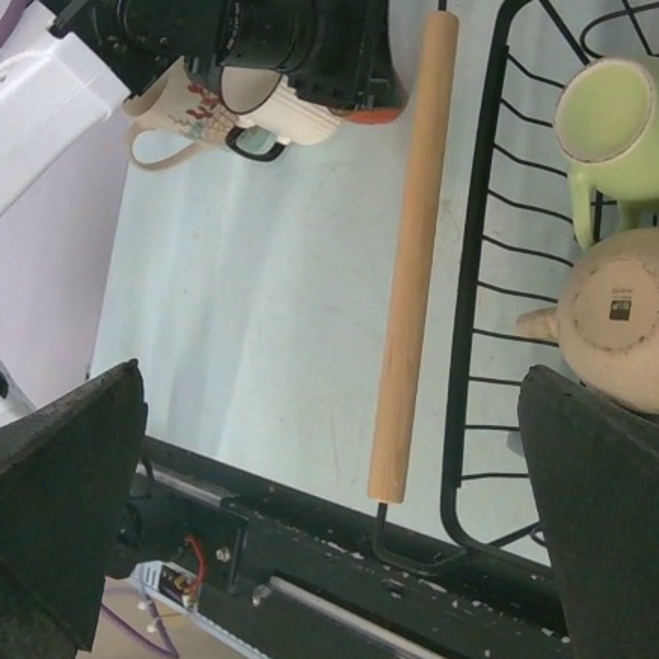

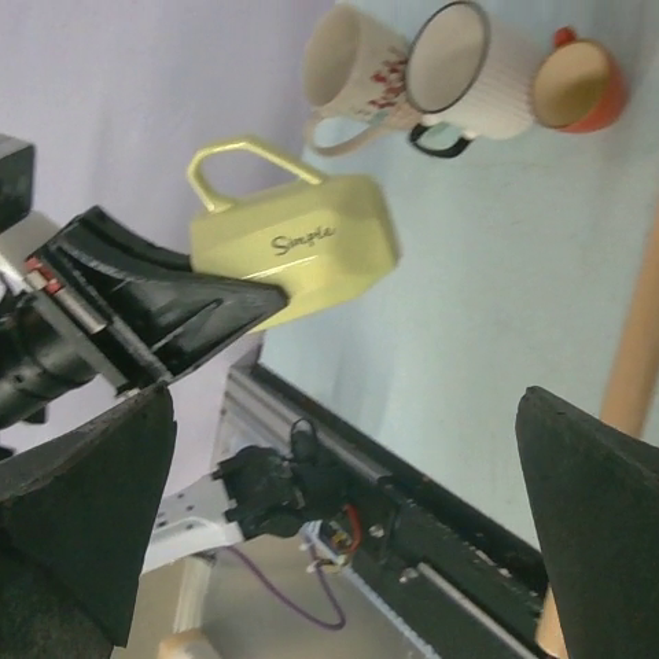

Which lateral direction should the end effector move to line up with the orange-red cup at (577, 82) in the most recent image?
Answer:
right
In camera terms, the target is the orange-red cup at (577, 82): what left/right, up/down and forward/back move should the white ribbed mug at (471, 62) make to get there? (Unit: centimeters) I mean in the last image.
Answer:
8.2 right, 2.0 down, 0.9 back
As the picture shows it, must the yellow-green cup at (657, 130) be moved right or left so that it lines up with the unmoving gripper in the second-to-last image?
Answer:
left
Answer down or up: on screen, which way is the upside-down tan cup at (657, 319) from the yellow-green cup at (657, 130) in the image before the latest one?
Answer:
down
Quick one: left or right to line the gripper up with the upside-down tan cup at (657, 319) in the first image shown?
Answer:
right
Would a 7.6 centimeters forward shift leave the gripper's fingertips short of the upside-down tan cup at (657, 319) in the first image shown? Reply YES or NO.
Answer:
YES
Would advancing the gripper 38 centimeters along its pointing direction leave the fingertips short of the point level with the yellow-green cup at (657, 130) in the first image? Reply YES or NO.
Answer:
NO
